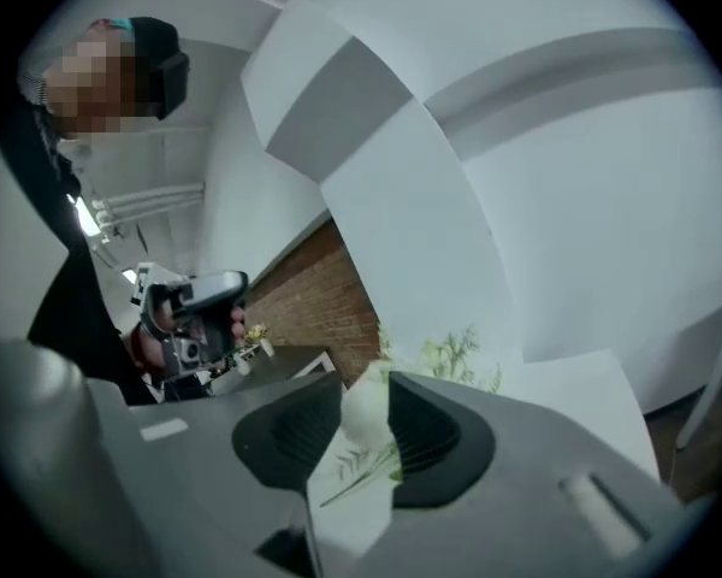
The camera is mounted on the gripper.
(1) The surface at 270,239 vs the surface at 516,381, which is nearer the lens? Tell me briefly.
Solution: Going with the surface at 516,381.
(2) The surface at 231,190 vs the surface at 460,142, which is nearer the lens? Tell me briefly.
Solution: Going with the surface at 460,142.
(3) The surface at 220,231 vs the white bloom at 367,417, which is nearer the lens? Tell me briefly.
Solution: Going with the white bloom at 367,417.
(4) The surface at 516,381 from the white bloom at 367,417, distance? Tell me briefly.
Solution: Straight line: 39.2 cm.
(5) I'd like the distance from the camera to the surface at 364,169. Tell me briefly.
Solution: 43.4 cm, roughly.
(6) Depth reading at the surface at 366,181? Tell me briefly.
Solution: Estimated at 44.4 cm.
